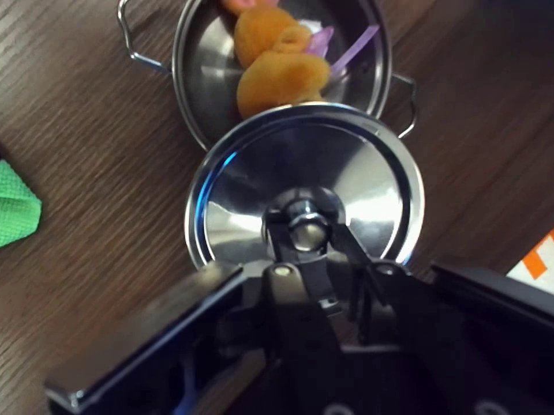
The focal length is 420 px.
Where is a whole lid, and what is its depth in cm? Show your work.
Position in the image: (308, 146)
Edges: (192, 186), (421, 181)
Apparent size = √((421 - 192)² + (186 - 181)²) = 229 px
Real size ≈ 9.4 cm
Distance = focal length · real size / apparent size = 420 · 9.4 / 229 = 17.2 cm
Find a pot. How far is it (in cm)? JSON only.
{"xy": [205, 71], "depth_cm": 20.3}
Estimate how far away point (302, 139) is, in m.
0.168
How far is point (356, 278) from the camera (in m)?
0.133
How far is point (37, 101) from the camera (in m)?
0.192
